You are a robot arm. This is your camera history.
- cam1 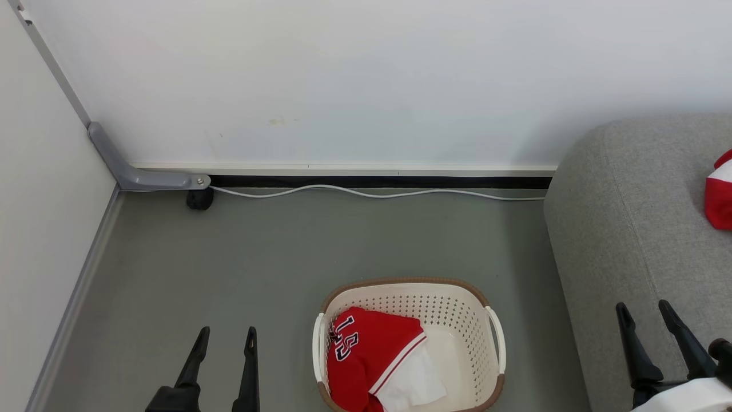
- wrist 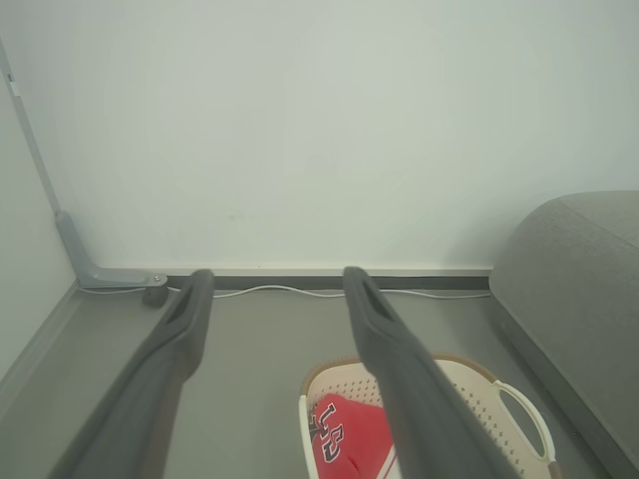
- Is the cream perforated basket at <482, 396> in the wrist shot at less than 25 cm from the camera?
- no
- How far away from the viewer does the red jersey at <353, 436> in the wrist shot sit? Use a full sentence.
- From the lens, the red jersey at <353, 436> in the wrist shot is about 46.4 cm away.
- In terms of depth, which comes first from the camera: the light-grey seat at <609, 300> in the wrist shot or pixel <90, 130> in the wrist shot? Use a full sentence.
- In the comparison between the light-grey seat at <609, 300> in the wrist shot and pixel <90, 130> in the wrist shot, the closer to the camera is the light-grey seat at <609, 300> in the wrist shot.
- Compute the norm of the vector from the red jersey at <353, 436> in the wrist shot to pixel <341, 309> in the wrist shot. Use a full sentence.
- The 3D distance between the red jersey at <353, 436> in the wrist shot and pixel <341, 309> in the wrist shot comes to 37.2 cm.
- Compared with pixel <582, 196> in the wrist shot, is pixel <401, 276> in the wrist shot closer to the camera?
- no
